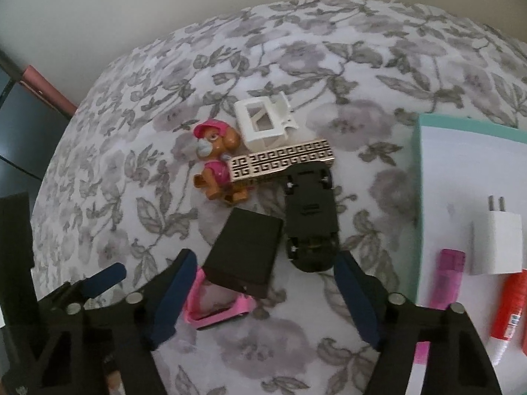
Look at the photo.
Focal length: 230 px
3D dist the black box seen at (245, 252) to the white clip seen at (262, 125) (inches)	4
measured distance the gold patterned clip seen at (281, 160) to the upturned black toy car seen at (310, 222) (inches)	2
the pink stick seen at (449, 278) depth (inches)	4
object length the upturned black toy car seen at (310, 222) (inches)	3
